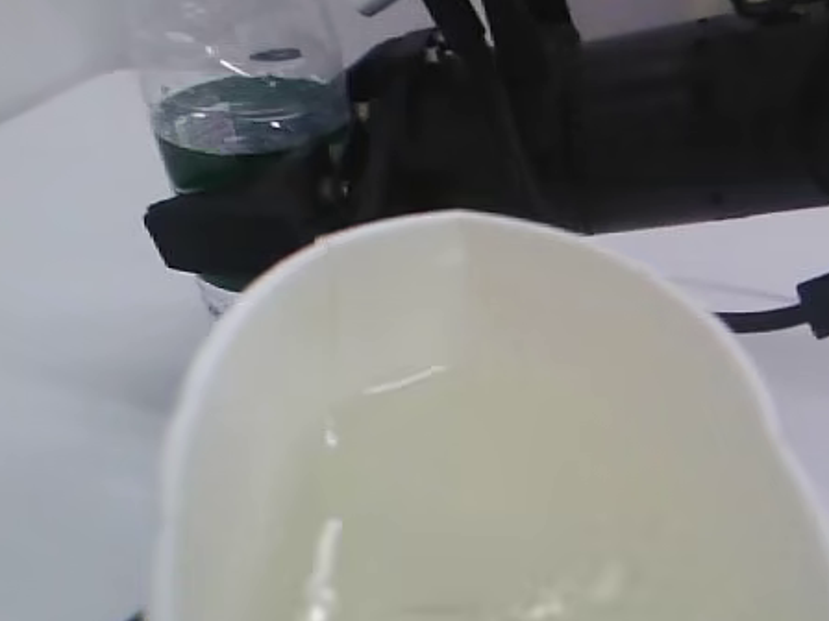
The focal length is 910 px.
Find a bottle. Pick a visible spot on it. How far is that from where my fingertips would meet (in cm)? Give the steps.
Where the fingertips would meet: at (477, 575), depth ≈ 12.0 cm
Bottle: at (235, 52), depth ≈ 23.6 cm
Forward = object depth − fingertip depth = 23.6 − 12.0 = 11.6 cm
Right of the fingertips ≈ -6.0 cm
Down from the fingertips ≈ -10.5 cm
Distance = √(forward² + right² + down²) = √(11.6² + (-6.0)² + (-10.5)²) = 16.8 cm
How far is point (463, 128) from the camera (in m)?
0.230
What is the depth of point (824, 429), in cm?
31.1
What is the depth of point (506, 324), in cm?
11.9
